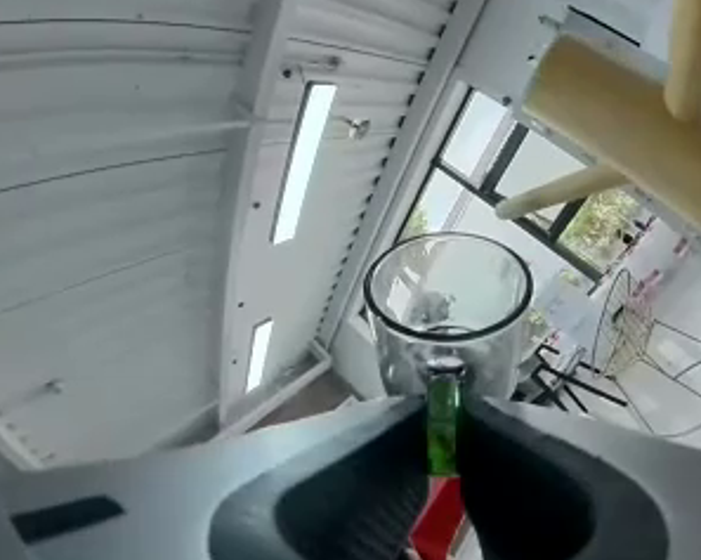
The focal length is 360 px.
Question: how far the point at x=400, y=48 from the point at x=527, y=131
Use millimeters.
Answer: Roughly 1431 millimeters in a straight line.

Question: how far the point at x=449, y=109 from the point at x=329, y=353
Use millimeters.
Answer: Roughly 3885 millimeters in a straight line.

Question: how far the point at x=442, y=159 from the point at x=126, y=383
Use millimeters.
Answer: Roughly 3709 millimeters in a straight line.

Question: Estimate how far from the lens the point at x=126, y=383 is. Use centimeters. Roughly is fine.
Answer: About 298 centimeters from the camera.

